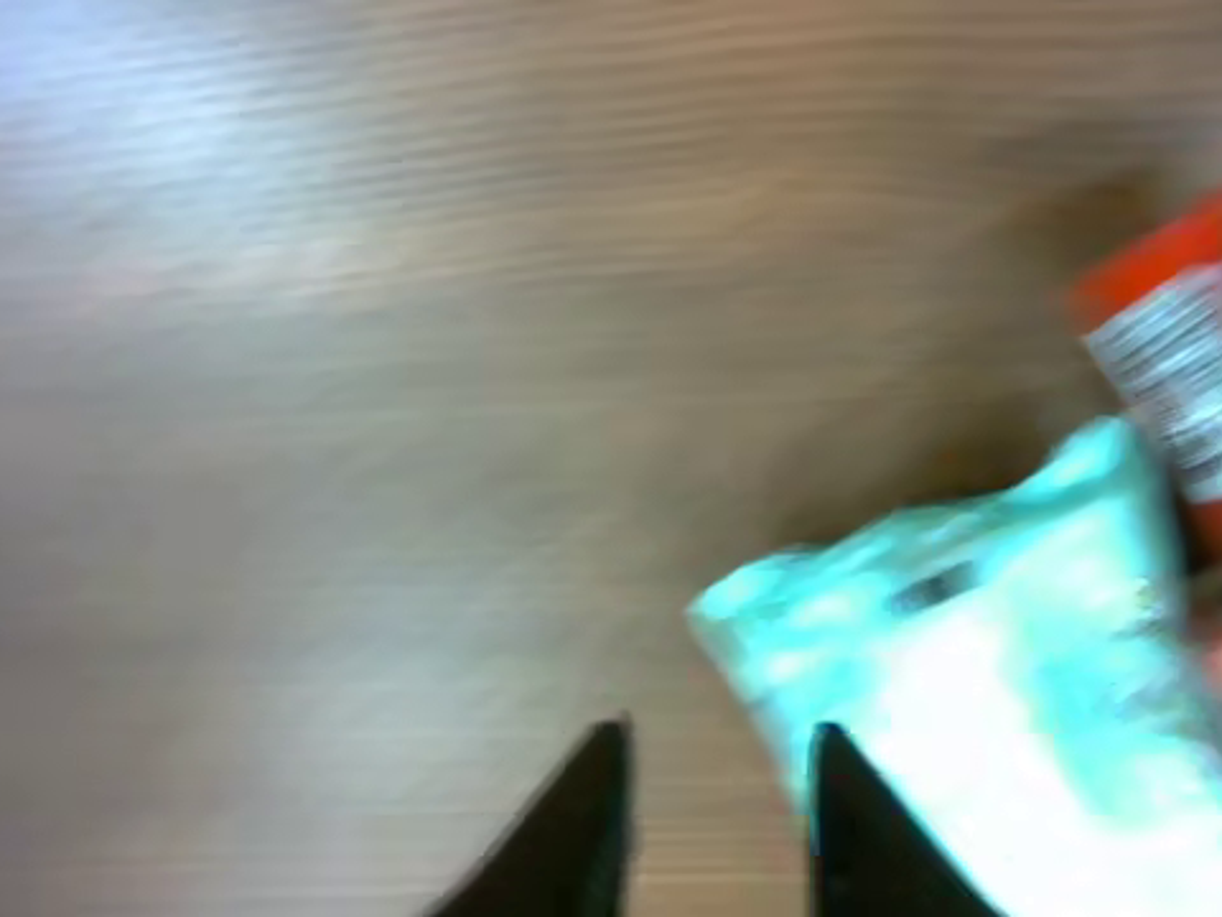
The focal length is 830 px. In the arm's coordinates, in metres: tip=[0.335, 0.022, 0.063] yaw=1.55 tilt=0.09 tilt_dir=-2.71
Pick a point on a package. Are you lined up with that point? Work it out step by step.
Package: at (986, 571)
Spot straight below the gripper: (736, 502)
Offset right in the image ≈ 0.042 m
Offset up in the image ≈ 0.000 m
Image right, in the arm's axes = (cos(yaw), sin(yaw)) = (cos(1.55), sin(1.55)) = (0.021, 1.000)
Image up, in the arm's axes = (-sin(yaw), cos(yaw)) = (-1.000, 0.021)
Move = offset right * image right + offset up * image up = 0.042 * (0.021, 1.000) + 0.000 * (-1.000, 0.021) = (0.001, 0.042) m
Target = tip + move = (0.335, 0.022) + (0.001, 0.042) = (0.336, 0.064) m
Length of the move = sqrt(0.001^2 + 0.042^2) = 0.042 m
Lined up (within 0.02 m)? 0.042 >= 0.02, so no
